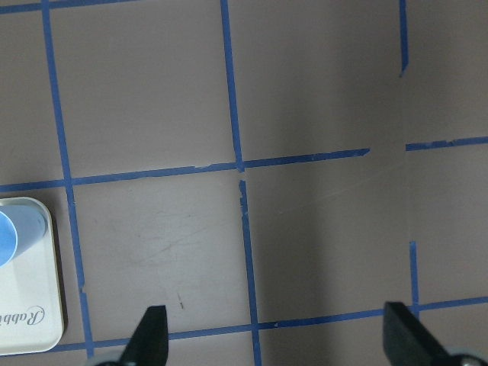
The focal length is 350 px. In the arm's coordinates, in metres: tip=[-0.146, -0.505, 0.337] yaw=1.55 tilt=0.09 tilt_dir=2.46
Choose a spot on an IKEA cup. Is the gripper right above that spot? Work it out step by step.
IKEA cup: pixel (23, 224)
Spot straight below the gripper: (244, 214)
Offset right in the picture ≈ -0.274 m
Offset up in the picture ≈ 0.002 m
Picture right, in the arm's axes = (cos(yaw), sin(yaw)) = (cos(1.55), sin(1.55)) = (0.021, 1.000)
Picture up, in the arm's axes = (-sin(yaw), cos(yaw)) = (-1.000, 0.021)
Move = offset right × picture right + offset up × picture up = -0.274 × (0.021, 1.000) + 0.002 × (-1.000, 0.021) = (-0.008, -0.274) m
New position = tip + move = (-0.146, -0.505) + (-0.008, -0.274) = (-0.154, -0.779) m
Length of the move = √((-0.008)² + (-0.274)²) = 0.274 m
Lined up (within 0.02 m)? 0.274 ≥ 0.02, so no
